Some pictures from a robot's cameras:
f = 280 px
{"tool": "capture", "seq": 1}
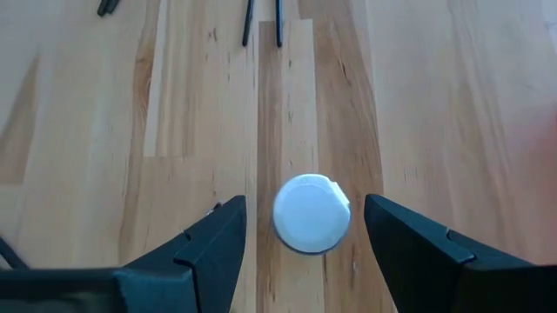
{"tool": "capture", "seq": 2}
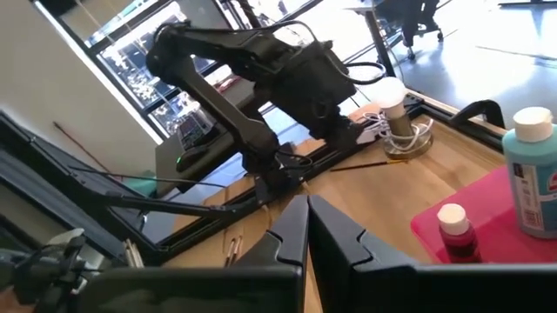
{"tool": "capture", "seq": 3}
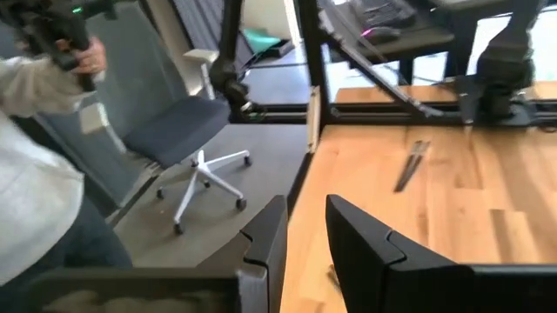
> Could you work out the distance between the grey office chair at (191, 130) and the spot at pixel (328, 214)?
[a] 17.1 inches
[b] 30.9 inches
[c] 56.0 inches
[c] 56.0 inches
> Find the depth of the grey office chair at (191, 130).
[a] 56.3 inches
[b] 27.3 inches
[a] 56.3 inches
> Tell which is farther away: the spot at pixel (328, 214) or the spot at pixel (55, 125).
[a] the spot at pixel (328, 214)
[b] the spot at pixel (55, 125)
[b] the spot at pixel (55, 125)
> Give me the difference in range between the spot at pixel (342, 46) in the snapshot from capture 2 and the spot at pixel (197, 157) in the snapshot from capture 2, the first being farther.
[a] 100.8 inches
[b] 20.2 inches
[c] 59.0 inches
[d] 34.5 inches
[a] 100.8 inches
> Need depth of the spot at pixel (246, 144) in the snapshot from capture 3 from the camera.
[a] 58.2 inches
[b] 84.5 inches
[b] 84.5 inches
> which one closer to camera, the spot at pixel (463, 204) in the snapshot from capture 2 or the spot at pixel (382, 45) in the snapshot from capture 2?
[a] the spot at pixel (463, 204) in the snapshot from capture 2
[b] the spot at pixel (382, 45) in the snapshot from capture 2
[a] the spot at pixel (463, 204) in the snapshot from capture 2
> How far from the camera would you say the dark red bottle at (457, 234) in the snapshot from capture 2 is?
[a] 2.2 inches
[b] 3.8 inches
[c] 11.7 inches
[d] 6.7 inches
[c] 11.7 inches
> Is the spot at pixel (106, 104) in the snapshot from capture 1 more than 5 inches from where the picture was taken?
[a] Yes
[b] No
[a] Yes
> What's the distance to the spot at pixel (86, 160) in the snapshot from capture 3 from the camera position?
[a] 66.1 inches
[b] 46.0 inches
[a] 66.1 inches
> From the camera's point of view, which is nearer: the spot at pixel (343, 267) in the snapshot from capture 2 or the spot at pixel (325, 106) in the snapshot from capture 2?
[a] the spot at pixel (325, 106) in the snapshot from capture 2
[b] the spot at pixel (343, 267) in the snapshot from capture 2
[b] the spot at pixel (343, 267) in the snapshot from capture 2
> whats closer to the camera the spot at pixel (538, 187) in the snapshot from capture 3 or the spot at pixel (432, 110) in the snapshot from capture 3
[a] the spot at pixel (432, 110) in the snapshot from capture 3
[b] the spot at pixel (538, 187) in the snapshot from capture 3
[b] the spot at pixel (538, 187) in the snapshot from capture 3
